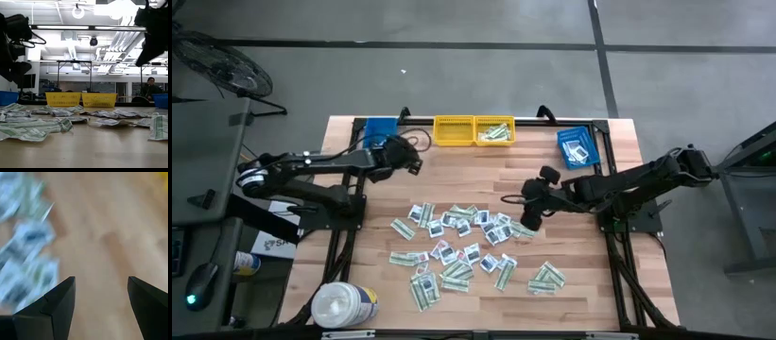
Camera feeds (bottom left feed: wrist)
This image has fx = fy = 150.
- Determine if the end effector, advanced 200 mm along its pointing direction, would still be short of the packets seen at x=7, y=261. True or false?
= false
- Is the packets seen at x=7, y=261 to your left, gripper-wise? True or false?
= true
